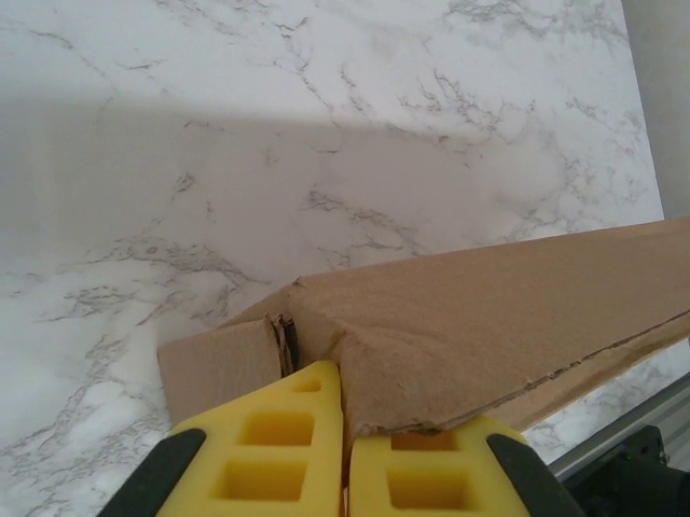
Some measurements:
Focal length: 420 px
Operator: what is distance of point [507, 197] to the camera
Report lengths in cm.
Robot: 40.7 cm.
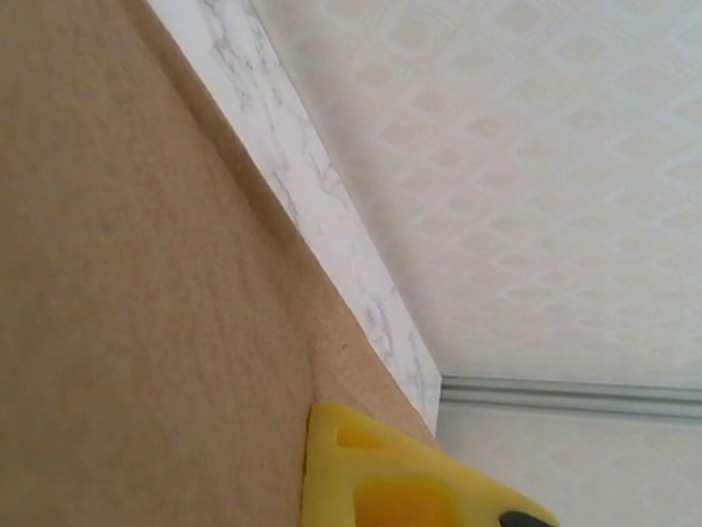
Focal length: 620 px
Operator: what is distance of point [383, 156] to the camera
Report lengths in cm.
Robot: 53.6 cm.
